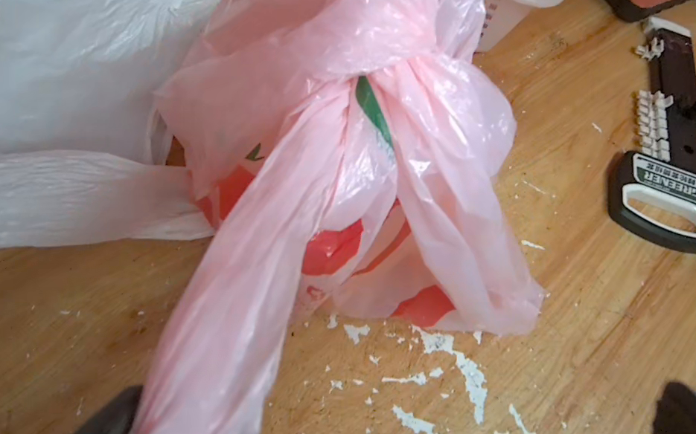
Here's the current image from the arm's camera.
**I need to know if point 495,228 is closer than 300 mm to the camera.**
yep

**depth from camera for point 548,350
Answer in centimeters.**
about 35.8 cm

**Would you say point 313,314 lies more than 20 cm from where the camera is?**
yep

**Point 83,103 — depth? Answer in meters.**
about 0.386 m

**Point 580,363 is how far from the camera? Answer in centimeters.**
about 35.7 cm

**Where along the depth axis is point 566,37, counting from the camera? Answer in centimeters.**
about 49.5 cm

